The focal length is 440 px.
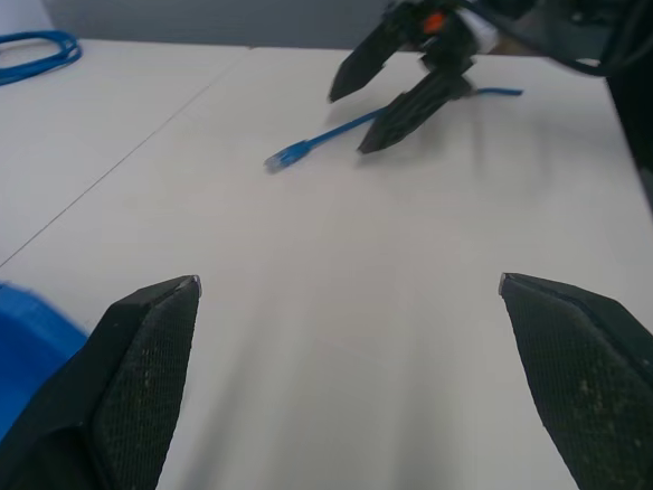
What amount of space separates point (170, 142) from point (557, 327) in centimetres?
37.4

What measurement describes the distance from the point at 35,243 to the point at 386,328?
9.57 inches

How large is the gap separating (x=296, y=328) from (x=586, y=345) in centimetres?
17.0

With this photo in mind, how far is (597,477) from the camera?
69 mm

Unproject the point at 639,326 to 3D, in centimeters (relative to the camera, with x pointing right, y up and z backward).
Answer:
(4.9, -1.3, -6.9)

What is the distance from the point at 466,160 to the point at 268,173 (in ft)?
0.497

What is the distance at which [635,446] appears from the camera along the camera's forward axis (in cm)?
6.1

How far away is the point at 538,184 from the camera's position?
318 millimetres

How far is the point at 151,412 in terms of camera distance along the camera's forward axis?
7.2 centimetres

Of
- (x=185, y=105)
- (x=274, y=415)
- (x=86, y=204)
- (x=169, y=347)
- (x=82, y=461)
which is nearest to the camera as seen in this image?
(x=82, y=461)

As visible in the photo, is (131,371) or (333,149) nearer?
(131,371)

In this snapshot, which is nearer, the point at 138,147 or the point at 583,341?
the point at 583,341

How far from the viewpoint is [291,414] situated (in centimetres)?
19.4

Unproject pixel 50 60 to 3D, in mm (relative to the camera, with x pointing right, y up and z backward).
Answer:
(-355, 237, -554)

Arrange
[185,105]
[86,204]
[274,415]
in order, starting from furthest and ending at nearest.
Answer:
[185,105] > [86,204] > [274,415]

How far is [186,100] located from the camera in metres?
0.463

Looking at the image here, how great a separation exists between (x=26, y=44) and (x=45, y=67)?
151 mm

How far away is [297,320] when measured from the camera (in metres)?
0.233

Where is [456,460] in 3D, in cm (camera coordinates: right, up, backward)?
(5.3, -8.7, -17.7)

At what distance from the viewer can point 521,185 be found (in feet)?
1.039

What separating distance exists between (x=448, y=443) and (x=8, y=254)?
0.293m

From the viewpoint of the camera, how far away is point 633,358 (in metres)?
0.063

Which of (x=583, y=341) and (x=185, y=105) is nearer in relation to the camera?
(x=583, y=341)
